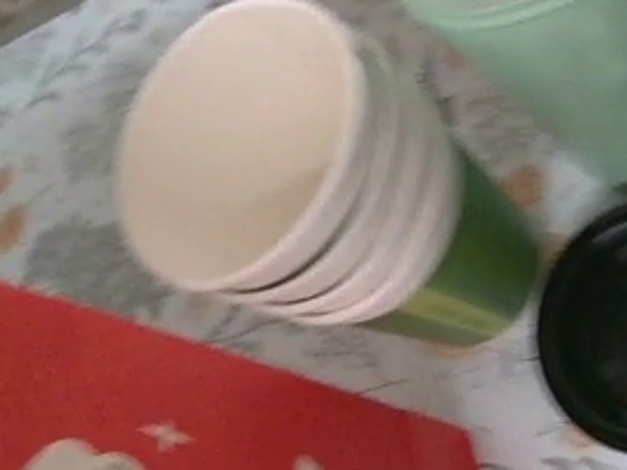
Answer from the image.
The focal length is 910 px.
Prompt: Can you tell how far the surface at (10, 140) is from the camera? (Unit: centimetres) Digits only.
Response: 63.2

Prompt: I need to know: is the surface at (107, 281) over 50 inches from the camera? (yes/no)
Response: no

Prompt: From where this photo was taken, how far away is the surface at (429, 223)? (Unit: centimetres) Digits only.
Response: 26.9

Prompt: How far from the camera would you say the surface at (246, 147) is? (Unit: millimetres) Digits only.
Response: 290

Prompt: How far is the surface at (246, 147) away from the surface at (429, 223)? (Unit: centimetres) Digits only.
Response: 6.3

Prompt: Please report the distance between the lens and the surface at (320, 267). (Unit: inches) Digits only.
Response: 9.9

